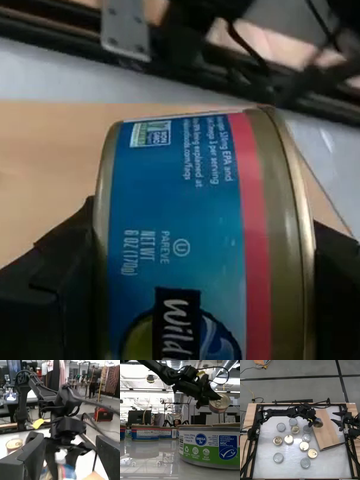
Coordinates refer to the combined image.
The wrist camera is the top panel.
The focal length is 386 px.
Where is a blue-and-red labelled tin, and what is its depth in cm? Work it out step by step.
Location: (203, 228)
Endpoints: (94, 233), (314, 233)
Span in the image = 314 - 94 = 220 px
Real span ≈ 4.4 cm
Depth = focal length × real span / span in the image = 386 × 4.4 / 220 = 7.7 cm
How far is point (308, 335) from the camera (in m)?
0.072
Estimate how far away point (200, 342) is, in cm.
7.5
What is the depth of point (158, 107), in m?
0.324
